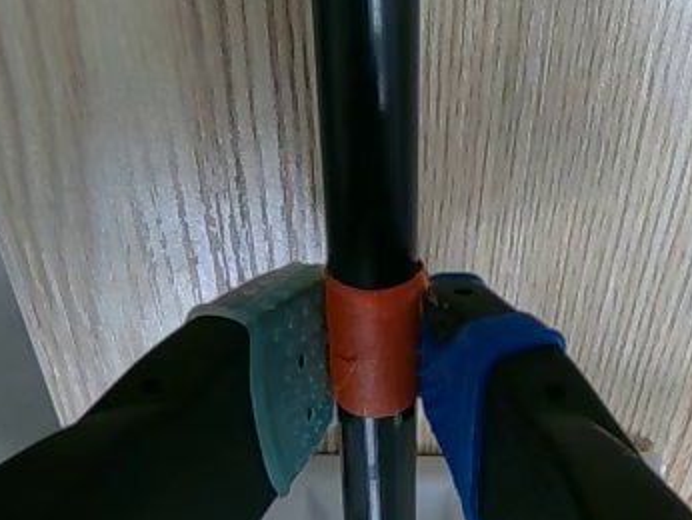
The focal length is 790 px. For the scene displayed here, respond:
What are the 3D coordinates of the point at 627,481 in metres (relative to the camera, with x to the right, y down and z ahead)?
(0.026, 0.020, 0.068)

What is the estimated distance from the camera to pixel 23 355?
1.209m

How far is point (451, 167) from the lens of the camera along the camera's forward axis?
0.117 metres

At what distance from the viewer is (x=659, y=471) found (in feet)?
0.479

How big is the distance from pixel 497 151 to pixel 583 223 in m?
0.019

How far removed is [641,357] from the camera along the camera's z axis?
13.5cm

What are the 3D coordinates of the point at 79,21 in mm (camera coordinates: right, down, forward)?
(-35, -32, 109)

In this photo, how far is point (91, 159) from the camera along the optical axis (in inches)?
4.81

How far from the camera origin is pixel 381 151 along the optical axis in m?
0.091

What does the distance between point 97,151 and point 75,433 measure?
0.182ft

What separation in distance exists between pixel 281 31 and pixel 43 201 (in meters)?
0.048

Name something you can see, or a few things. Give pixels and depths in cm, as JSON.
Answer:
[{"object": "slim black charging rod", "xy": [367, 39], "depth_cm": 8.5}]

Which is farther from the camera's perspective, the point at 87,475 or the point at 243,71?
the point at 243,71

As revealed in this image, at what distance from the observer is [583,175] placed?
0.377ft

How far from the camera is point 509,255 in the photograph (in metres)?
0.125

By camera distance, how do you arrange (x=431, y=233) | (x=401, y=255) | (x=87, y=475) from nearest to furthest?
1. (x=87, y=475)
2. (x=401, y=255)
3. (x=431, y=233)

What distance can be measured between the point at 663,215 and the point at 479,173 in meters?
0.030

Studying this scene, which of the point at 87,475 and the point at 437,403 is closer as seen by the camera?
the point at 87,475
